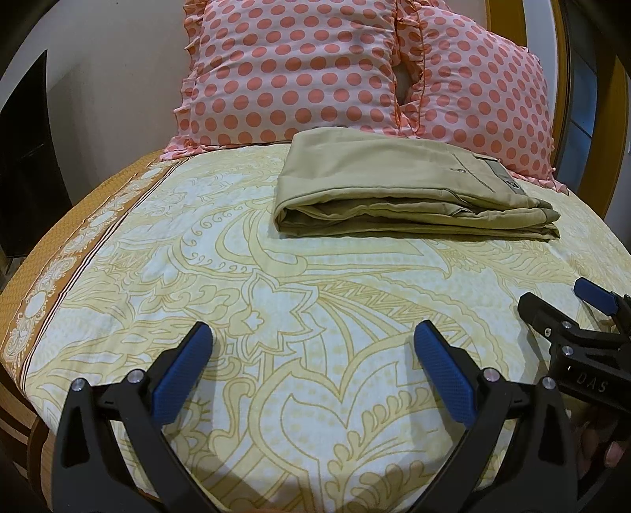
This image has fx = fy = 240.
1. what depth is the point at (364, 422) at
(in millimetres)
83 mm
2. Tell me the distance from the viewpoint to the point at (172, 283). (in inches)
5.6 in
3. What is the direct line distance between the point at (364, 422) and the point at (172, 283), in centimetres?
13.9 cm
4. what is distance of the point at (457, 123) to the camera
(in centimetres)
35.6 cm
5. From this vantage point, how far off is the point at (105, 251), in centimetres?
16.5 cm
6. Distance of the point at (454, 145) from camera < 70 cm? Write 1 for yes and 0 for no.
1
